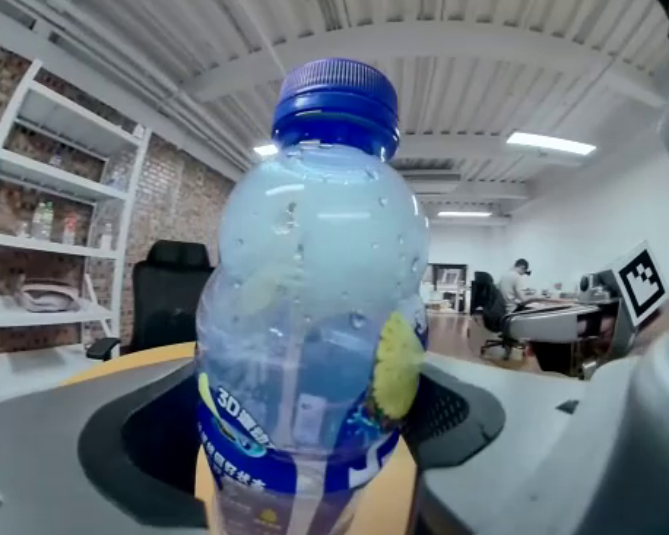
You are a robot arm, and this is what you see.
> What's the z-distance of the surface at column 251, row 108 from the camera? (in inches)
It's about 86.4 in away.
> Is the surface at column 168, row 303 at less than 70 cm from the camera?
no
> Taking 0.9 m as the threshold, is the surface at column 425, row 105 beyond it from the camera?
yes
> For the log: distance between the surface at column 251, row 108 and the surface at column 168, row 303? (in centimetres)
~248.0 cm
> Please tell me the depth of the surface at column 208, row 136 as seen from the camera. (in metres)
It's 2.100 m away.
